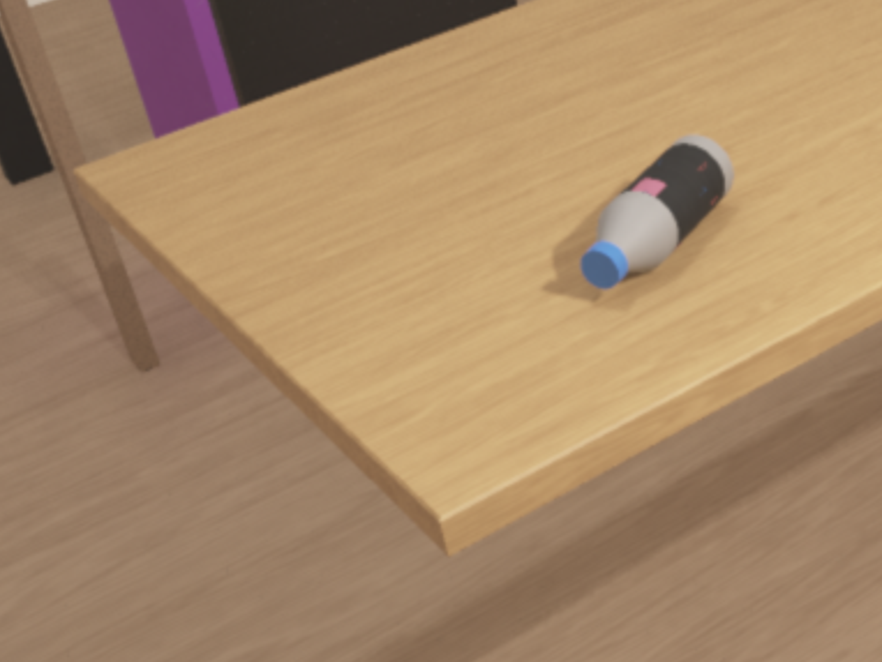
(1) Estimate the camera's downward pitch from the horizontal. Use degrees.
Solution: 31°.
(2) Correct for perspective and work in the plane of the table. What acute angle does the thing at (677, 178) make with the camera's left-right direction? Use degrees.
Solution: 55°.
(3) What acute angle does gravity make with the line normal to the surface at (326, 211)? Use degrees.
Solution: 0°.
